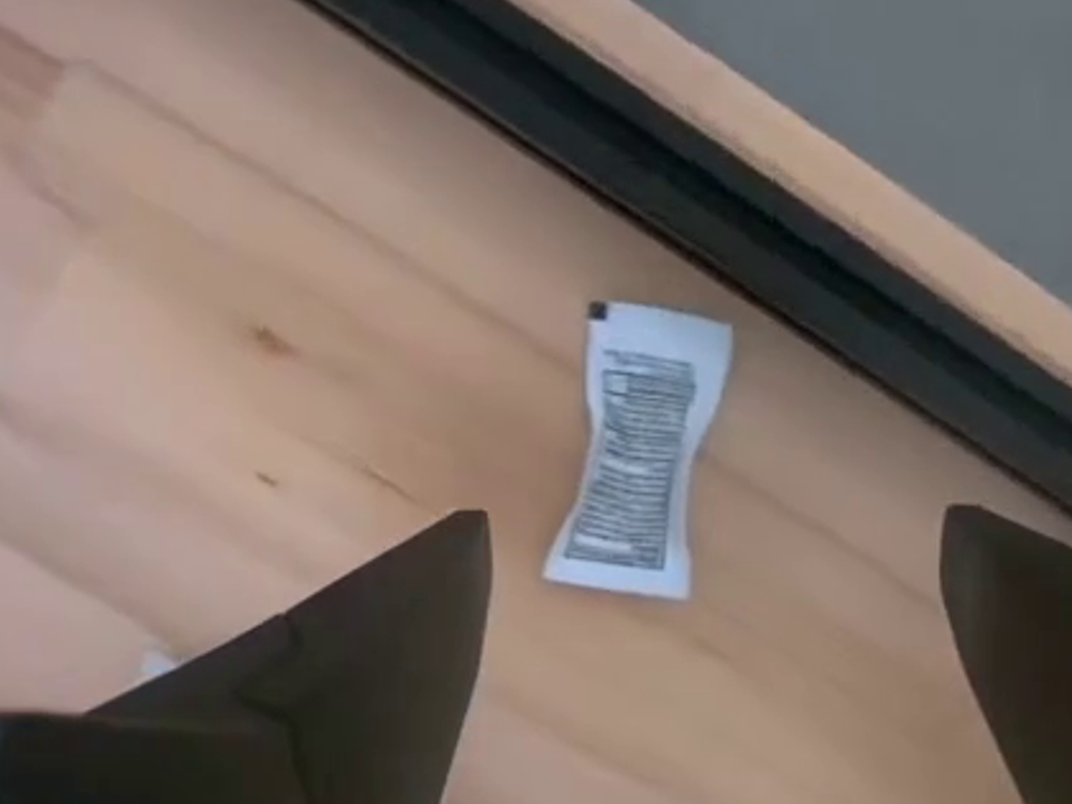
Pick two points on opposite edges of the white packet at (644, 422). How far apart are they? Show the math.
True size: about 6.2 cm
Endpoints: (615, 589), (664, 310)
Size in pixels = sqrt((664 - 615)^2 + (589 - 310)^2) = 283 px
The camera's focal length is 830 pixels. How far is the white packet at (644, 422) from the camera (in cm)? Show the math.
Distance from the camera = focal length * true size / size in pixels = 830 * 6.2 / 283 = 18.2 cm
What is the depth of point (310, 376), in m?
0.18
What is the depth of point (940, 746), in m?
0.19
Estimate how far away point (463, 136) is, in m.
0.18
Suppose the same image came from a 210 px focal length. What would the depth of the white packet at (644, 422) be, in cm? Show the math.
Distance from the camera = focal length * true size / size in pixels = 210 * 6.2 / 283 = 4.6 cm
